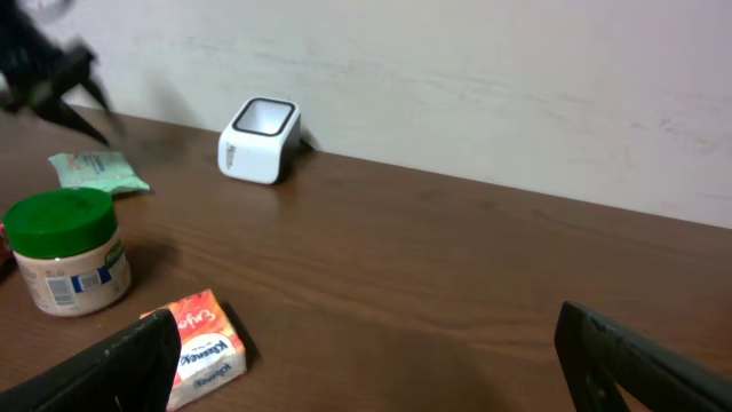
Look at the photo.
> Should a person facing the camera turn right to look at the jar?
yes
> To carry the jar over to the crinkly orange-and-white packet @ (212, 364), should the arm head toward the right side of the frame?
yes
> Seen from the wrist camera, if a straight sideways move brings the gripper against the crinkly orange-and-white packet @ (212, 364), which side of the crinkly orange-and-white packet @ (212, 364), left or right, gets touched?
right
